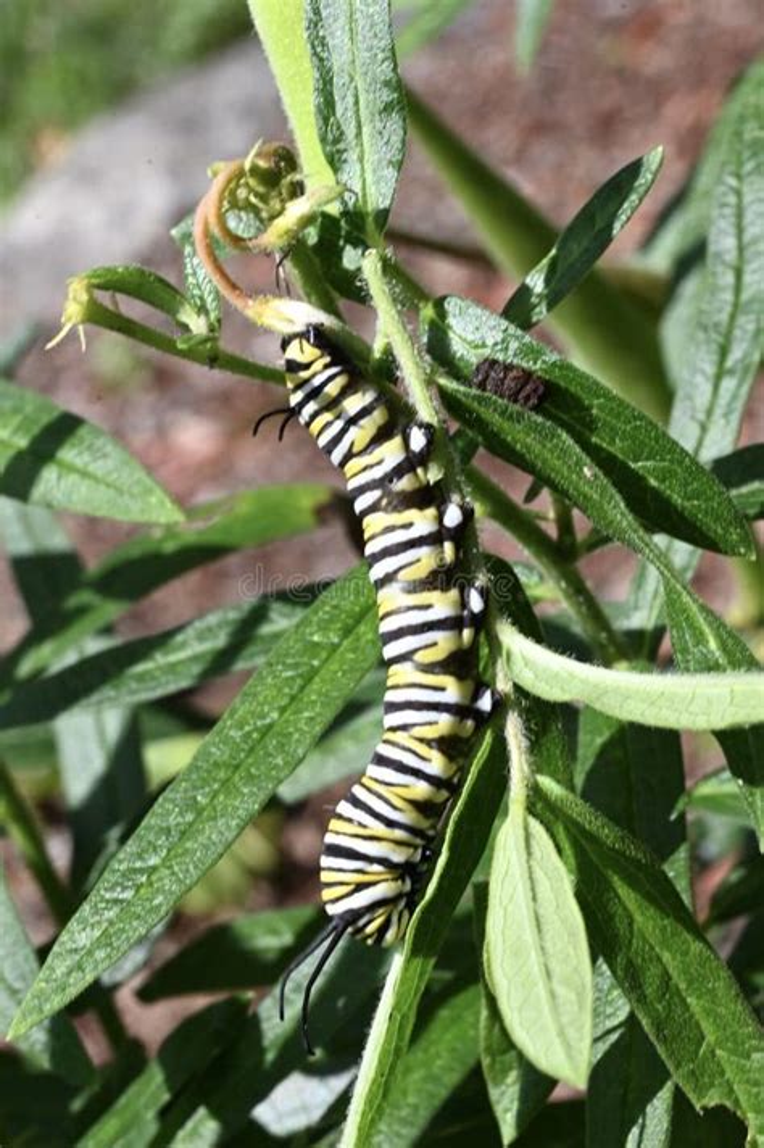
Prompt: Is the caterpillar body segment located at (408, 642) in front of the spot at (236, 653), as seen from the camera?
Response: yes

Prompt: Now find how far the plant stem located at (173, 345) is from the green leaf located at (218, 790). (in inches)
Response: approximately 1.2 inches

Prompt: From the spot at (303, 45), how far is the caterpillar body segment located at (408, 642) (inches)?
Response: approximately 1.8 inches

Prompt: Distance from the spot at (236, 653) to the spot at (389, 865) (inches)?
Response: approximately 1.7 inches

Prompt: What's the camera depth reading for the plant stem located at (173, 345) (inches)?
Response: approximately 7.4 inches

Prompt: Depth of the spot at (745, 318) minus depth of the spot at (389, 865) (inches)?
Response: approximately 1.4 inches

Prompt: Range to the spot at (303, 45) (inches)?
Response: approximately 7.7 inches

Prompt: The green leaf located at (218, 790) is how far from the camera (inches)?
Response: approximately 7.5 inches

